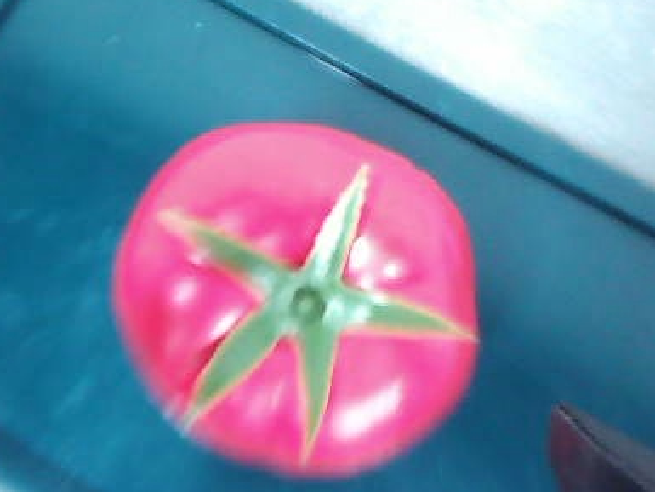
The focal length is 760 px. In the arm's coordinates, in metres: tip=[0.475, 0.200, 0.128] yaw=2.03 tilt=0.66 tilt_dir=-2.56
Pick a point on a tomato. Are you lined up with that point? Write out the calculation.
Tomato: pixel (295, 298)
Going straight down, the gripper lands at: (282, 439)
Gap right in the image ≈ 0.003 m
Gap up in the image ≈ 0.026 m
Image right, in the arm's axes = (cos(yaw), sin(yaw)) = (cos(2.03), sin(2.03)) = (-0.443, 0.896)
Image up, in the arm's axes = (-sin(yaw), cos(yaw)) = (-0.896, -0.443)
Move = gap right · image right + gap up · image up = 0.003 · (-0.443, 0.896) + 0.026 · (-0.896, -0.443) = (-0.025, -0.009) m
New position = tip + move = (0.475, 0.200) + (-0.025, -0.009) = (0.450, 0.191) m
Length of the move = √((-0.025)² + (-0.009)²) = 0.027 m
Lined up (within 0.02 m)? 0.027 ≥ 0.02, so no
